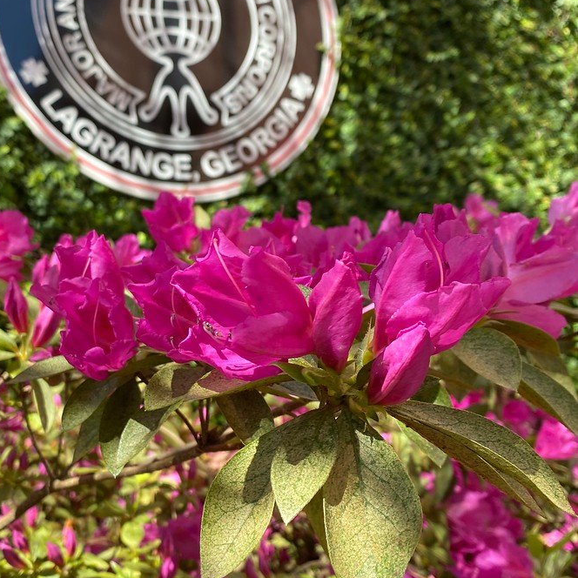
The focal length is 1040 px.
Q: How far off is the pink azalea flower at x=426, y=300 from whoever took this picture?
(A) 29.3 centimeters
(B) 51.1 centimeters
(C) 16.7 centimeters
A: A
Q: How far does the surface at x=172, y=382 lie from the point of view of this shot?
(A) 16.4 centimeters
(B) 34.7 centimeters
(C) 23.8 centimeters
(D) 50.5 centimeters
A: B
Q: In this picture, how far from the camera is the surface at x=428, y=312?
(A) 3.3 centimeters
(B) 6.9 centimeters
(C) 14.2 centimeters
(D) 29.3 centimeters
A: D
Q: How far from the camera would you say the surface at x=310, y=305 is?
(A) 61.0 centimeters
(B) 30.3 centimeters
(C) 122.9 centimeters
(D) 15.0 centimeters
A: B
